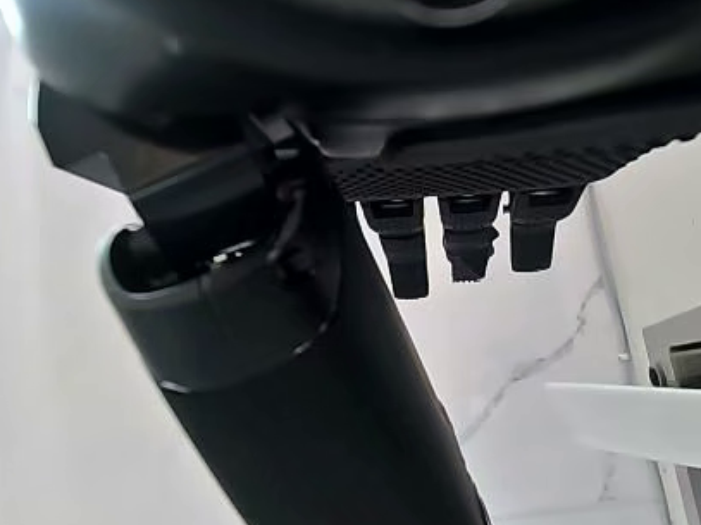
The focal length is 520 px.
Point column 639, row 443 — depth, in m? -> 0.238m.
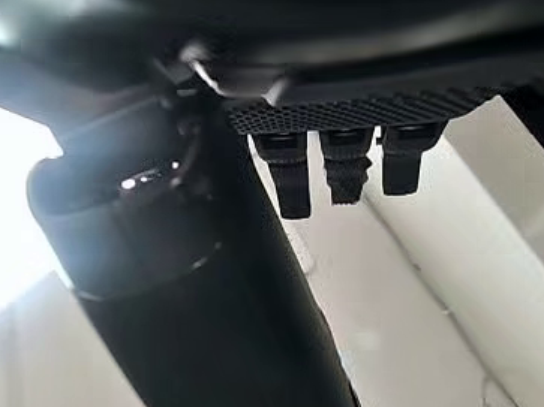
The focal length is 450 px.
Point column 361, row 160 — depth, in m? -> 0.137m.
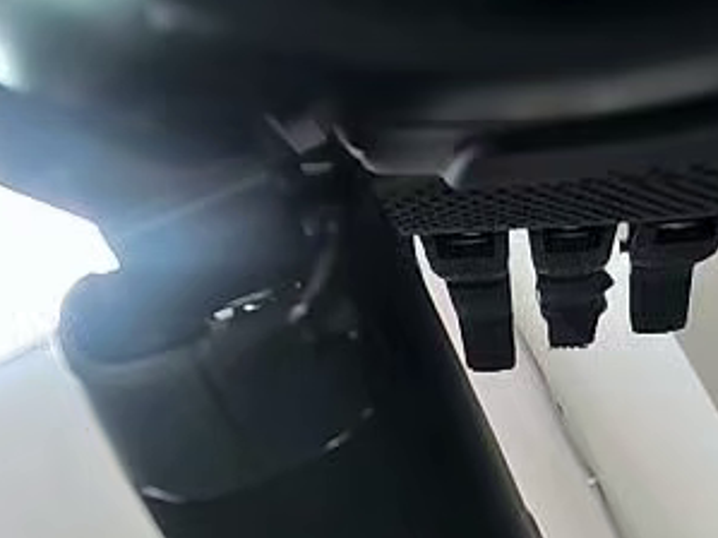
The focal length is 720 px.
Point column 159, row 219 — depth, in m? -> 0.068m.
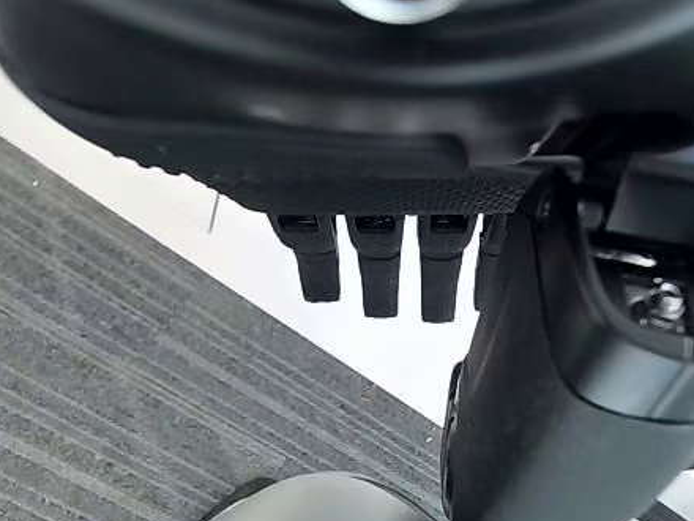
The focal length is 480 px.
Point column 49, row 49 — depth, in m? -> 0.056m.
